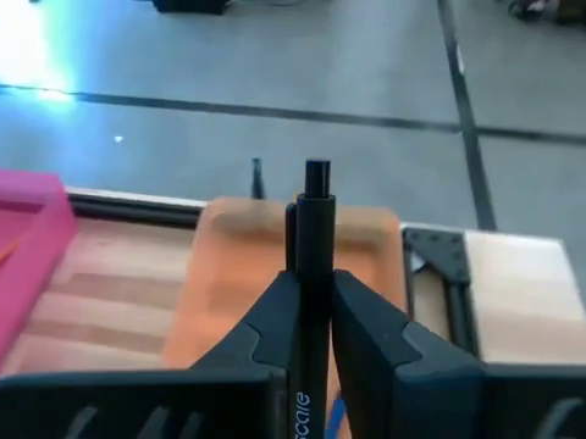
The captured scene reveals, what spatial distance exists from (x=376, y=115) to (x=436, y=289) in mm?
1703

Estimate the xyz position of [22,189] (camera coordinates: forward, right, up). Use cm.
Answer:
(42.6, -29.9, 3.3)

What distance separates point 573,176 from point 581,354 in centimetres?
168.7

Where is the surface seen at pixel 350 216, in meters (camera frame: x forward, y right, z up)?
(0.402, 0.058, 0.003)

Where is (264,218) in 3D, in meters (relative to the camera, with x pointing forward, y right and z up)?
(0.411, -0.030, 0.001)

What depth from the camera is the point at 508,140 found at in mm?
1875

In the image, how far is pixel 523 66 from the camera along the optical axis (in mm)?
2266

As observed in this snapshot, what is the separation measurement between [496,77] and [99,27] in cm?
239.9

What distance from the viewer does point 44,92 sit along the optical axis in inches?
80.72

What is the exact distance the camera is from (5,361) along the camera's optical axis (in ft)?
1.149

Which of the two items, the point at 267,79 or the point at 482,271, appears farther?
the point at 267,79

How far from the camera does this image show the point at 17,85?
2073 millimetres

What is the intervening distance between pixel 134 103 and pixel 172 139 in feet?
1.241

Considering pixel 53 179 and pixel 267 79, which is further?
pixel 267 79

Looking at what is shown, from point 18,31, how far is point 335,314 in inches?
124.44

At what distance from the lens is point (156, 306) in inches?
15.30

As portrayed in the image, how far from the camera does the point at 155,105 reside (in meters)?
1.993

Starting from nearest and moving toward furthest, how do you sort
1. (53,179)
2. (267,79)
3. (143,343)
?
(143,343) → (53,179) → (267,79)

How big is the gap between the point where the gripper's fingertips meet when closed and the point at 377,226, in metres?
0.296

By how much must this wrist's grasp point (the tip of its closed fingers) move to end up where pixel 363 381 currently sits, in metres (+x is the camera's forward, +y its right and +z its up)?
(-0.034, 0.006, -0.012)

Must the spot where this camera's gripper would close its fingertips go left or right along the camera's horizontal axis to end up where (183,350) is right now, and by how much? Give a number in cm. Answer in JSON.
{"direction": "left", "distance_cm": 10.4}

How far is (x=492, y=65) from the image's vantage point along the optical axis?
2.272m

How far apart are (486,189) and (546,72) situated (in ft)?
3.507

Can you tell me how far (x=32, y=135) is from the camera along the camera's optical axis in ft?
6.012

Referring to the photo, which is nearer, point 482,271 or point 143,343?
point 143,343

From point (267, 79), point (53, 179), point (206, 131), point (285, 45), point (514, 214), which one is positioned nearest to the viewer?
point (53, 179)

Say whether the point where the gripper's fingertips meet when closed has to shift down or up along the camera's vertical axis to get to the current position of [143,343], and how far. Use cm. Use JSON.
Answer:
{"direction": "down", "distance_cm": 9.7}
